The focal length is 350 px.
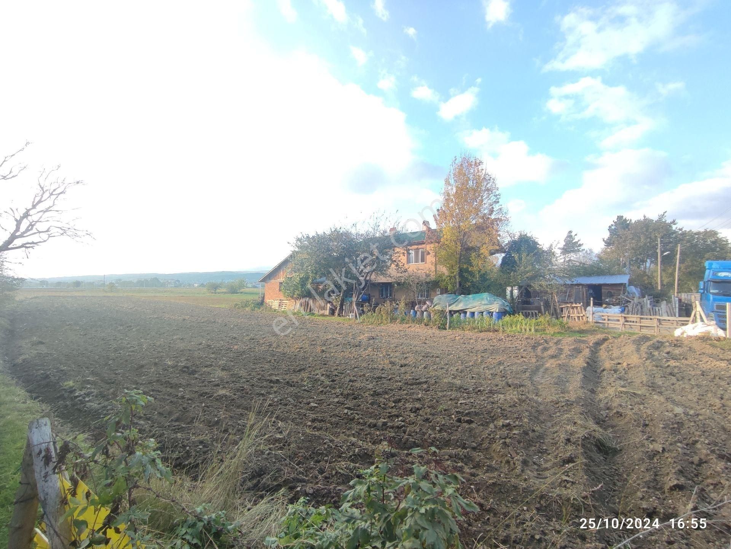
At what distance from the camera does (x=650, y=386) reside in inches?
276

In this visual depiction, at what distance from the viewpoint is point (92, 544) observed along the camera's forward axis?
5.13 ft

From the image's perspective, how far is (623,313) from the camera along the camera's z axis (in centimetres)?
1764

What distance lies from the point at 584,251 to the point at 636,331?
152 feet

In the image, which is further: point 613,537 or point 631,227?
point 631,227

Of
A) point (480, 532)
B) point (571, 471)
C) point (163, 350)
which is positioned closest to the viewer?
point (480, 532)

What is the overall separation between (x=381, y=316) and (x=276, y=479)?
16713 mm

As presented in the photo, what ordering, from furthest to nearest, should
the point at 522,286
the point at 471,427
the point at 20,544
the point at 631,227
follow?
1. the point at 631,227
2. the point at 522,286
3. the point at 471,427
4. the point at 20,544

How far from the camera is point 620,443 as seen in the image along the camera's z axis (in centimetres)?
455

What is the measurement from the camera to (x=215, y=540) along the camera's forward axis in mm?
2275

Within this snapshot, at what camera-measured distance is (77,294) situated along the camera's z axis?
47.7 m

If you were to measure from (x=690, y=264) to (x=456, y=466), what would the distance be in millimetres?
44433

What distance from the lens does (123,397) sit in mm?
2008

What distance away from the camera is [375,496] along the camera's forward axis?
5.40 ft

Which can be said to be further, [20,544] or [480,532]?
[480,532]

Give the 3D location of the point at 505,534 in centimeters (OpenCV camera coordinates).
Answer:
(112, 208, 277)

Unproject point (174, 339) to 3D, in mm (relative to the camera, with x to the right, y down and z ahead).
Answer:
(-7126, 2413, 12953)

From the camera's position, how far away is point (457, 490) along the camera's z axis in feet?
11.8

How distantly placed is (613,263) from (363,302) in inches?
1133

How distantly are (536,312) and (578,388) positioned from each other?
14.1m

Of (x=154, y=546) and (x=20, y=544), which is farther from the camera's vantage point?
(x=154, y=546)

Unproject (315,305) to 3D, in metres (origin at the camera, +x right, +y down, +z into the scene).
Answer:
(-3.89, 2.46, 27.14)

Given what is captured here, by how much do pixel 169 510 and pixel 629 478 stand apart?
4.40 meters
